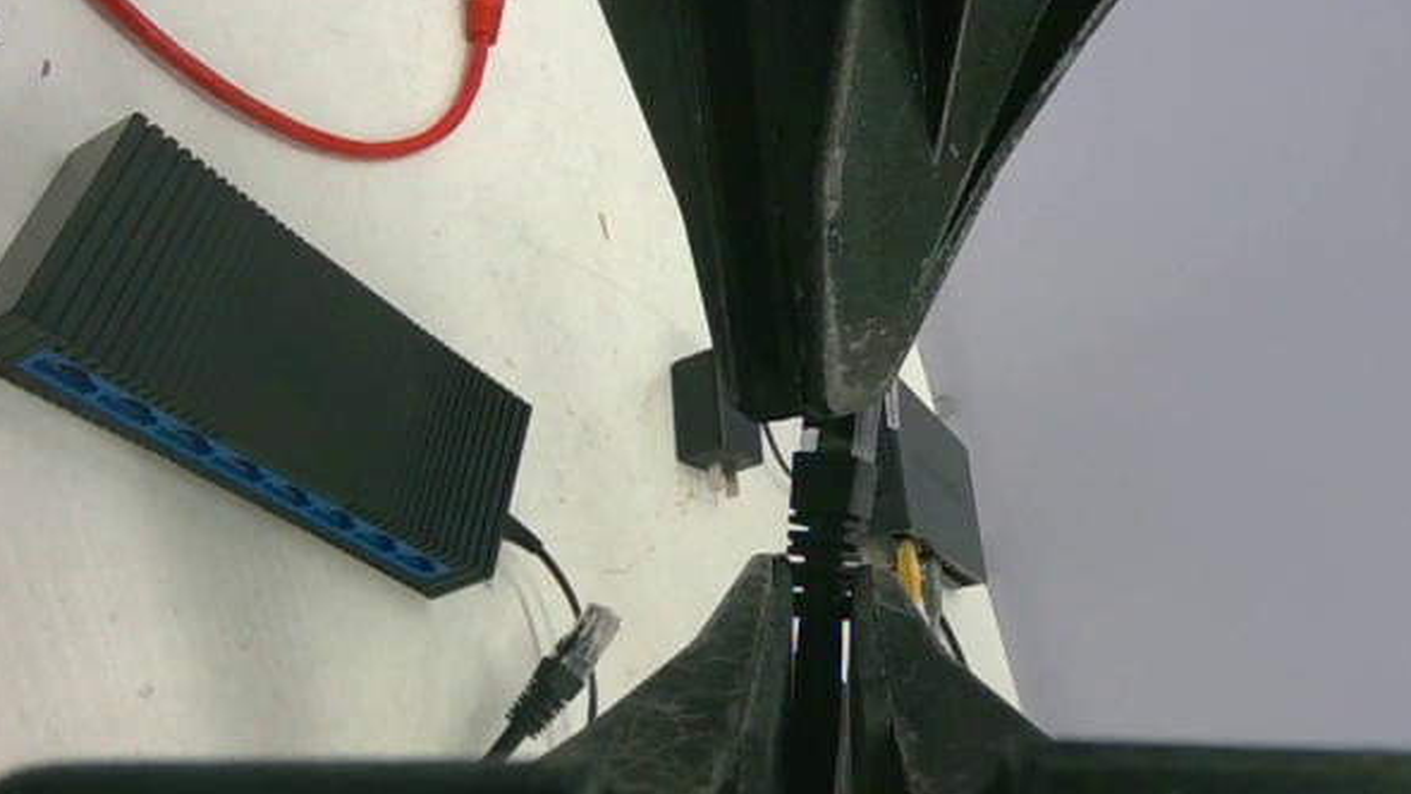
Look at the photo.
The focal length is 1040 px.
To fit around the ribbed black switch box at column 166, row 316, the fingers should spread 6.8 cm.
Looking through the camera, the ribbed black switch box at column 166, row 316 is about 24.4 cm away.
